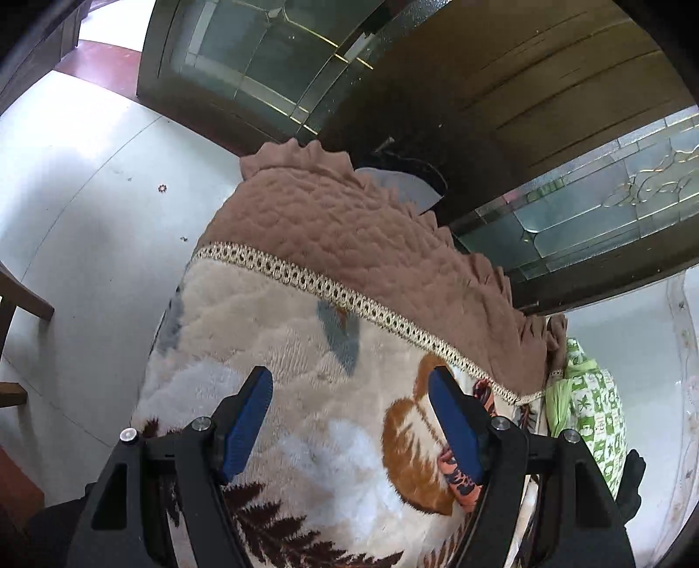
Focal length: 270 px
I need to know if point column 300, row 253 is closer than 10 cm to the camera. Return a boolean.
false
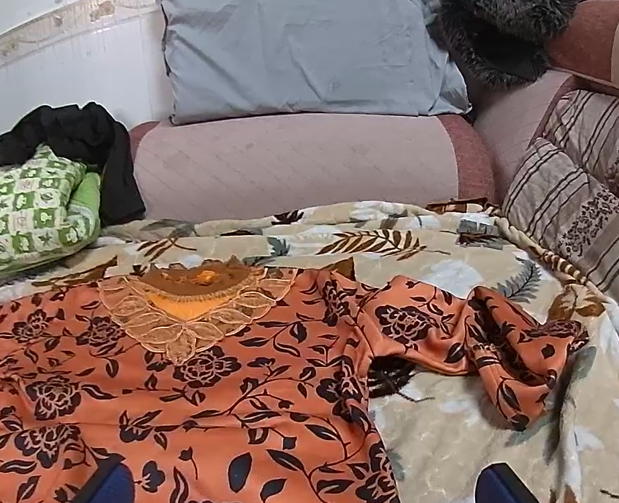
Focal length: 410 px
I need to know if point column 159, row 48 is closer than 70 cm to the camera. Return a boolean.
false
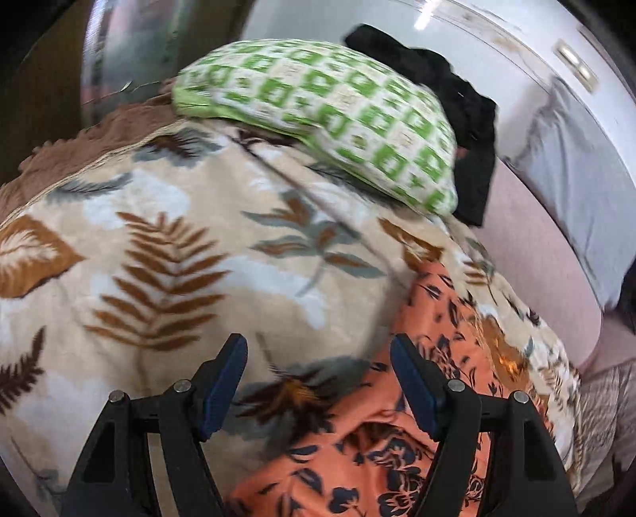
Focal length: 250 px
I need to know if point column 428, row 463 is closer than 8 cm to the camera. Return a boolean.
false
